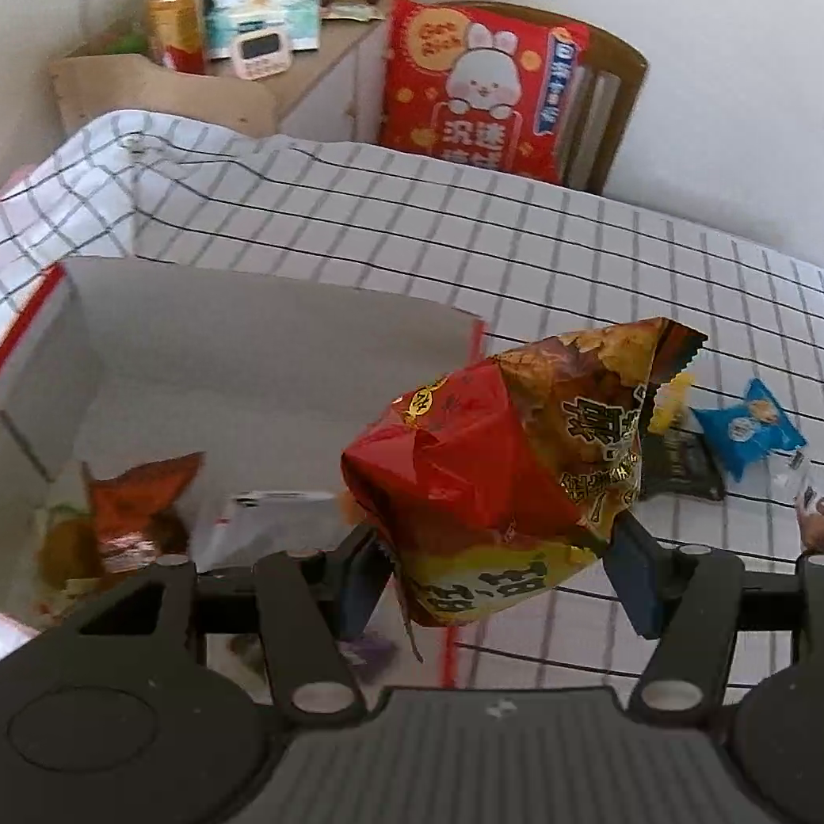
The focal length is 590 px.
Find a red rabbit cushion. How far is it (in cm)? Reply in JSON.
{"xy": [475, 83], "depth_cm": 93.7}
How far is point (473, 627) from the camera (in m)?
0.31
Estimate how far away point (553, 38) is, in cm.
92.0
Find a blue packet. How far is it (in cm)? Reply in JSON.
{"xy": [753, 426], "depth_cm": 39.1}
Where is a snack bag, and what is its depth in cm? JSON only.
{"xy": [494, 480], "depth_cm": 12.2}
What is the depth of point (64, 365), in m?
0.31
